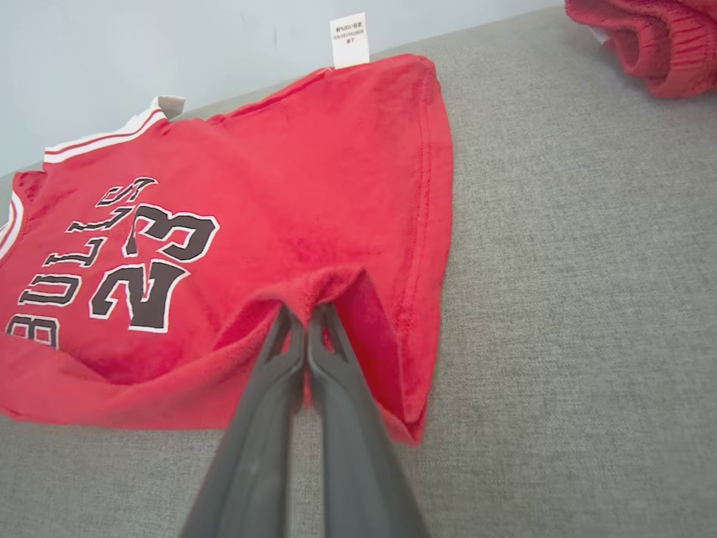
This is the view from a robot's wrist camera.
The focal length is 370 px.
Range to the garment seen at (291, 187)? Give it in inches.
Estimated at 9.5 in.

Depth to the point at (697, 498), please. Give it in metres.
Maybe 0.118 m.

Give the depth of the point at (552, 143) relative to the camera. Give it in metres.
0.220 m, roughly.

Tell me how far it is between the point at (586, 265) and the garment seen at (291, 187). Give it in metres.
I get 0.168 m.

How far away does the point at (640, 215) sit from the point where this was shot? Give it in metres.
Somewhere near 0.180 m.

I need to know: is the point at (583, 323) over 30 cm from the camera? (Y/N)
N

